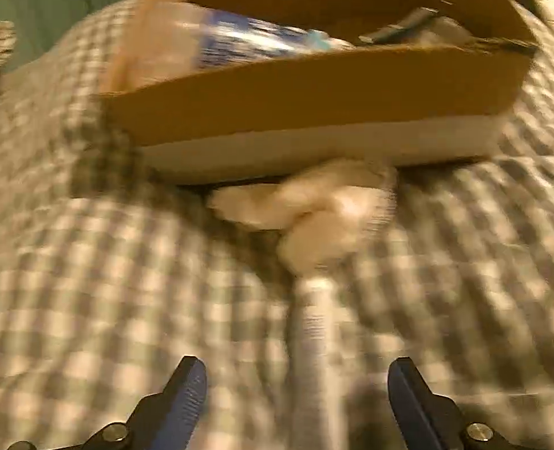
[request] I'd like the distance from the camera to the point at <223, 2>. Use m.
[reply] The point at <223, 2> sits about 0.269 metres away.
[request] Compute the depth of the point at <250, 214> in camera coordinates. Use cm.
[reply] Maybe 18.2 centimetres.
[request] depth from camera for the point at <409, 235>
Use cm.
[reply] 17.6 centimetres.
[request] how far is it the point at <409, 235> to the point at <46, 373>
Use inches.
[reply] roughly 7.0 inches
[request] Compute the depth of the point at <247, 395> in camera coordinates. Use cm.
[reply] About 12.7 centimetres.
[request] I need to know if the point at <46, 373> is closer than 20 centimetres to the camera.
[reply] yes
